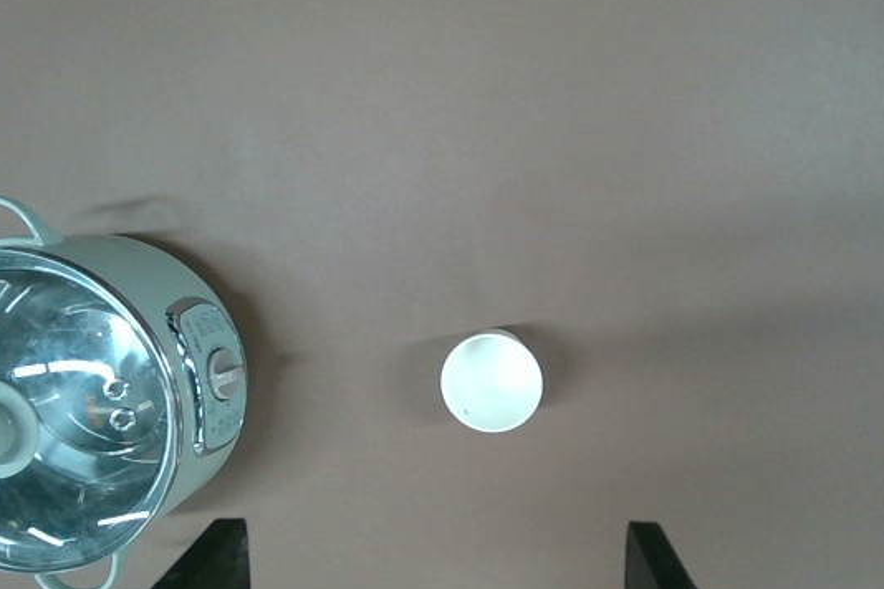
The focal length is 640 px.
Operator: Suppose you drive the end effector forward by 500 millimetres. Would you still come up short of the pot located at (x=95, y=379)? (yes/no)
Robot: no
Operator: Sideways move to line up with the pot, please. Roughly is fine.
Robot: left by 292 millimetres
